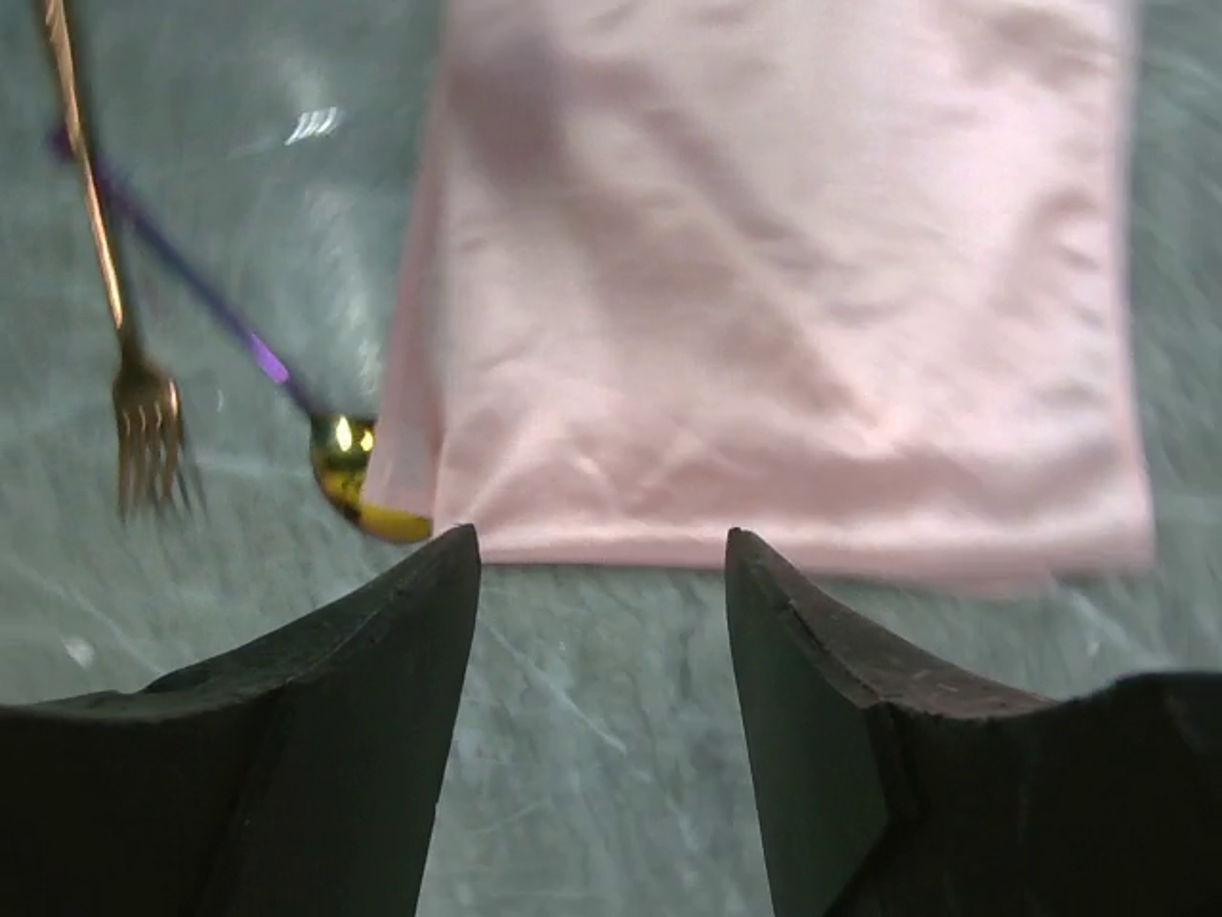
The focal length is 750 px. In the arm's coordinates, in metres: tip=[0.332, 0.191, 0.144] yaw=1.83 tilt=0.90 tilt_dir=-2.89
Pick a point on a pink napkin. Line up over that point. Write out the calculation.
Pink napkin: pixel (766, 266)
Going straight down, the gripper lands at: (611, 510)
Gap right in the picture: about 0.059 m
Gap up in the picture: about 0.093 m
Picture right, in the arm's axes = (cos(yaw), sin(yaw)) = (cos(1.83), sin(1.83)) = (-0.256, 0.967)
Picture up, in the arm's axes = (-sin(yaw), cos(yaw)) = (-0.967, -0.256)
Move = gap right * picture right + gap up * picture up = 0.059 * (-0.256, 0.967) + 0.093 * (-0.967, -0.256) = (-0.105, 0.033) m
New position = tip + move = (0.332, 0.191) + (-0.105, 0.033) = (0.227, 0.224) m
Distance to move = sqrt((-0.105)^2 + 0.033^2) = 0.110 m
Already lined up (within 0.02 m)? 0.110 >= 0.02, so no
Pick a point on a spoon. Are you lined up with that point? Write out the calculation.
Spoon: pixel (340, 438)
Going straight down, the gripper lands at: (611, 510)
Gap right in the picture: about -0.104 m
Gap up in the picture: about 0.028 m
Picture right, in the arm's axes = (cos(yaw), sin(yaw)) = (cos(1.83), sin(1.83)) = (-0.256, 0.967)
Picture up, in the arm's axes = (-sin(yaw), cos(yaw)) = (-0.967, -0.256)
Move = gap right * picture right + gap up * picture up = -0.104 * (-0.256, 0.967) + 0.028 * (-0.967, -0.256) = (0.000, -0.108) m
New position = tip + move = (0.332, 0.191) + (0.000, -0.108) = (0.332, 0.083) m
Distance to move = sqrt(0.000^2 + (-0.108)^2) = 0.108 m
Lined up (within 0.02 m)? 0.108 >= 0.02, so no
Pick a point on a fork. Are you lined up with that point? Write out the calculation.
Fork: pixel (149, 430)
Going straight down, the gripper lands at: (611, 510)
Gap right in the picture: about -0.179 m
Gap up in the picture: about 0.031 m
Picture right, in the arm's axes = (cos(yaw), sin(yaw)) = (cos(1.83), sin(1.83)) = (-0.256, 0.967)
Picture up, in the arm's axes = (-sin(yaw), cos(yaw)) = (-0.967, -0.256)
Move = gap right * picture right + gap up * picture up = -0.179 * (-0.256, 0.967) + 0.031 * (-0.967, -0.256) = (0.016, -0.181) m
New position = tip + move = (0.332, 0.191) + (0.016, -0.181) = (0.348, 0.010) m
Distance to move = sqrt(0.016^2 + (-0.181)^2) = 0.182 m
Lined up (within 0.02 m)? 0.182 >= 0.02, so no
